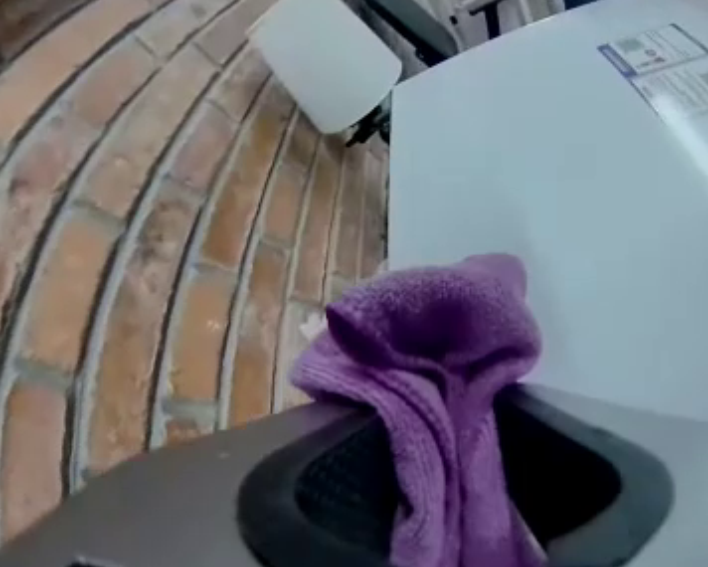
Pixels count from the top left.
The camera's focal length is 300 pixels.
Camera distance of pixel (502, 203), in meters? 0.138 m
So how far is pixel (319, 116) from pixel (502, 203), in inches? 13.1 in
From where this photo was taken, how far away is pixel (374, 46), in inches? 13.2 in
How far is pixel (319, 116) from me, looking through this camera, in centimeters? 38.2 cm
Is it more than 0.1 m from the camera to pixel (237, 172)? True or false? true
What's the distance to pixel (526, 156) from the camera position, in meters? 0.136 m
